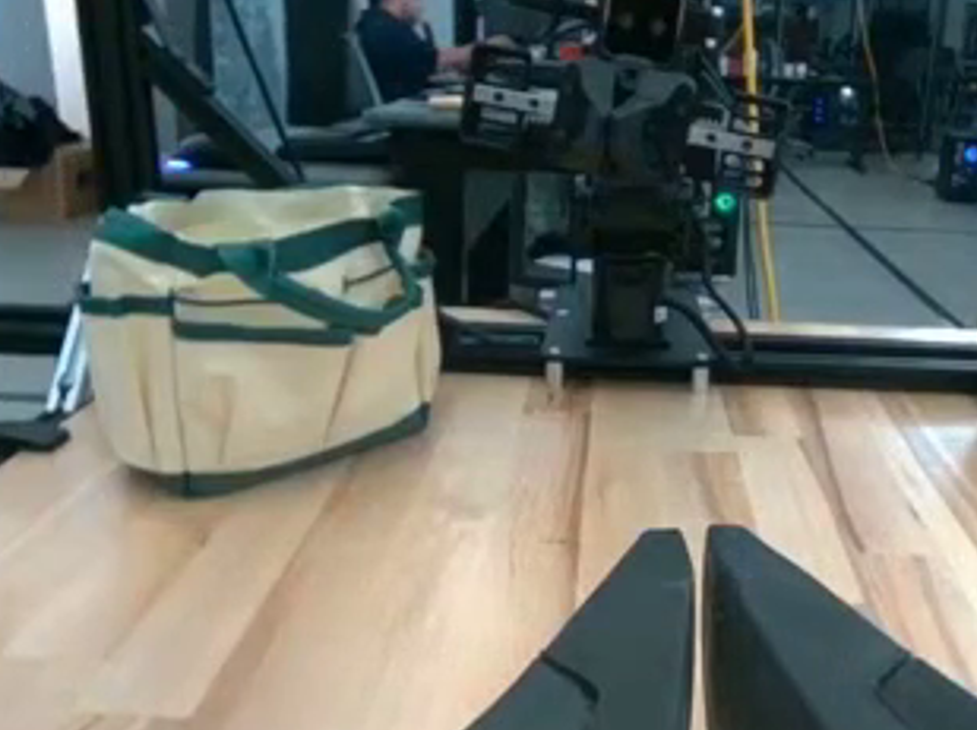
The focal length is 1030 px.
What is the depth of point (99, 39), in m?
0.693
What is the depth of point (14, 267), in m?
4.584
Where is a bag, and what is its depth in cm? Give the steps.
Location: (264, 330)
Opposite edges: (93, 360), (430, 309)
Size in the image = sqrt((430 - 93)^2 + (360 - 309)^2) = 341 px
Real size: about 18.2 cm
Distance from the camera = focal length * real size / size in the image = 1030 * 18.2 / 341 = 55.0 cm
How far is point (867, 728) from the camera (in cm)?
6.4
